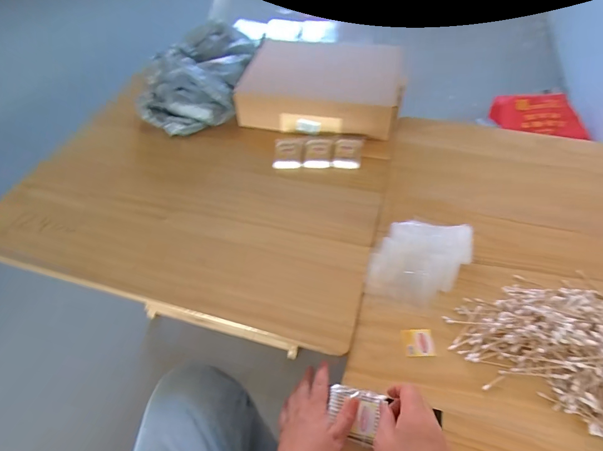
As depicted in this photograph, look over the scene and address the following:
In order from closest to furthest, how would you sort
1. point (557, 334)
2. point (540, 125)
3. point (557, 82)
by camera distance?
point (557, 334)
point (540, 125)
point (557, 82)

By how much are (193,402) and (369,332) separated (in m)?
0.28

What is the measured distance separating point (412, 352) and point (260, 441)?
1.047ft

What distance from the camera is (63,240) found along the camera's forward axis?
2.231ft

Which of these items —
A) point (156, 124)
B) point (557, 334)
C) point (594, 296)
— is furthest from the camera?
point (156, 124)

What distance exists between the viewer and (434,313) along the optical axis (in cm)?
51.5

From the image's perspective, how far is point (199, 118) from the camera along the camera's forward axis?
2.490 feet

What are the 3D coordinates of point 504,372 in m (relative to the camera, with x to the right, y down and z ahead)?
(0.276, 0.201, 0.460)

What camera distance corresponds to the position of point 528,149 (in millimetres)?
725

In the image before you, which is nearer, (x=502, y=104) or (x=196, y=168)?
(x=196, y=168)

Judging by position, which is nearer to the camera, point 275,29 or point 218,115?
point 218,115

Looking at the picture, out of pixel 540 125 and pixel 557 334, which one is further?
pixel 540 125

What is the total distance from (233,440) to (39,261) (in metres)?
0.50

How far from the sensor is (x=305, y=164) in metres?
0.71

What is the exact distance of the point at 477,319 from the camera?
50.1cm

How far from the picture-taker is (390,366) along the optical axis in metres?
0.48

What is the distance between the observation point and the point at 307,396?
0.46 metres

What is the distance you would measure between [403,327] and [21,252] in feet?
2.36

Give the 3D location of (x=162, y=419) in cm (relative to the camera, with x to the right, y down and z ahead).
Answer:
(-19.9, 27.7, 48.3)

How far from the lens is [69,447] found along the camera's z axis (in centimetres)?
139.6

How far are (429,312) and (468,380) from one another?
10.2 cm

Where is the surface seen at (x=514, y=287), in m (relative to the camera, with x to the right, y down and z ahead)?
(0.329, 0.097, 0.523)

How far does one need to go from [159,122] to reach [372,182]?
527 millimetres
